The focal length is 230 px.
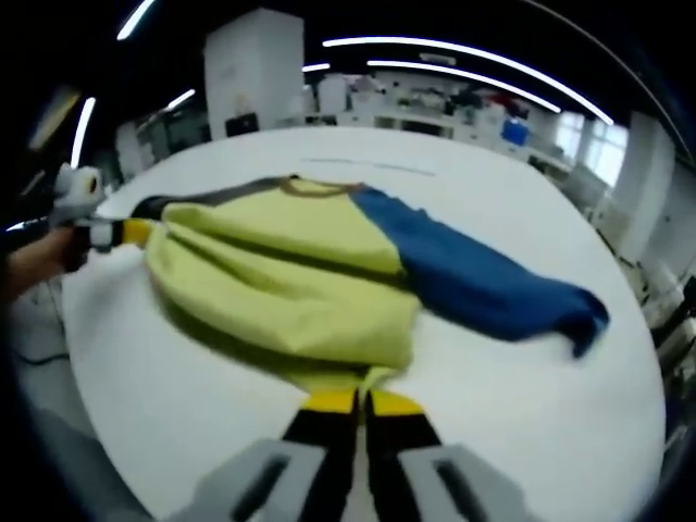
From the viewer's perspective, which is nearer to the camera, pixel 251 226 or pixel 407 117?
pixel 251 226

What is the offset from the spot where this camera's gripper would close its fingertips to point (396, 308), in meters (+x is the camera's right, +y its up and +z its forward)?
(0.015, 0.039, 0.024)

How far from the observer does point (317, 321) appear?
0.463 ft

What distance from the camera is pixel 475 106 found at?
12.308 ft

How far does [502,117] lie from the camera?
57.60 inches

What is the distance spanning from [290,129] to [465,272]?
3.848ft

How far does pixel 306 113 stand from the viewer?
201.9 cm

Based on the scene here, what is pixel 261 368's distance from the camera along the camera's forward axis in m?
0.128

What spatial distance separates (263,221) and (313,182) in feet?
0.512

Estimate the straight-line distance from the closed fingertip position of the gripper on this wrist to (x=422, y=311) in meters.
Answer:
0.061

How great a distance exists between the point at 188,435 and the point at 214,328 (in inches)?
3.27

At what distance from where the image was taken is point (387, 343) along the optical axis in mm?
121

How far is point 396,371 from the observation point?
127 millimetres

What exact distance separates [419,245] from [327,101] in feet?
8.324

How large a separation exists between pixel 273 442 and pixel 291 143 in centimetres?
81.1

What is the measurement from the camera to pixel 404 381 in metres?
0.124

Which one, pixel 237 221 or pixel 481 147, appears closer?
pixel 237 221

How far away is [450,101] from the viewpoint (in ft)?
12.841

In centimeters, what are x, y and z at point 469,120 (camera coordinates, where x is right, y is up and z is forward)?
(262.7, 382.9, 387.5)

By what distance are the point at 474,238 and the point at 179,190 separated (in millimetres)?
610

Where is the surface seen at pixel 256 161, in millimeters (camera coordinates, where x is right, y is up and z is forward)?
(-261, 316, 491)

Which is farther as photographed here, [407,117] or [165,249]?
[407,117]

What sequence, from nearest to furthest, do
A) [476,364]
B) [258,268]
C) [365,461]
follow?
[365,461], [476,364], [258,268]

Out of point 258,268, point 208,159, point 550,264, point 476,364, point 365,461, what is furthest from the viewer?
point 208,159

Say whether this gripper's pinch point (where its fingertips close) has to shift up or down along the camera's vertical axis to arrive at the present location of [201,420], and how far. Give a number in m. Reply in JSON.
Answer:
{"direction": "down", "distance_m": 0.028}

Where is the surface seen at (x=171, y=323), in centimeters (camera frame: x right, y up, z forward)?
(-15.8, -3.4, 14.6)

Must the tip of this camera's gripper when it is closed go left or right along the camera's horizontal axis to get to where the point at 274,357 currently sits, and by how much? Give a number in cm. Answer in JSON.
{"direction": "left", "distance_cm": 6.3}
